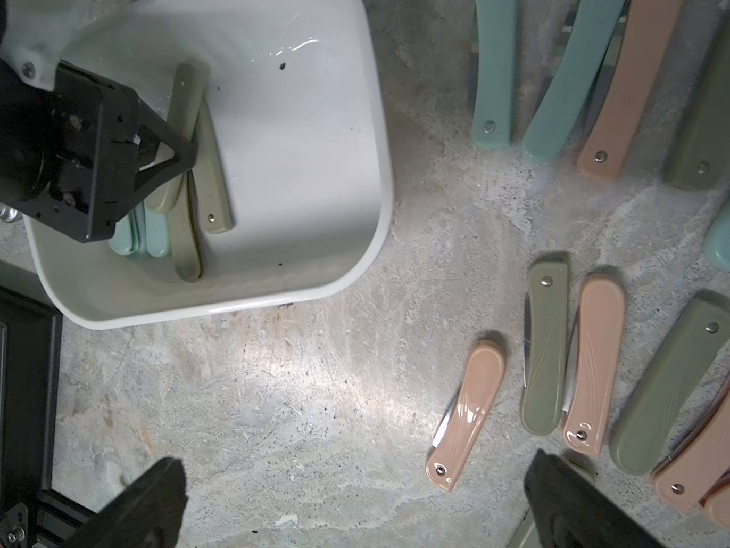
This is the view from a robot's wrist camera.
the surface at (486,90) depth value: 8.1 inches
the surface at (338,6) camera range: 7.2 inches
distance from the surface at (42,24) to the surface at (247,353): 8.1 inches
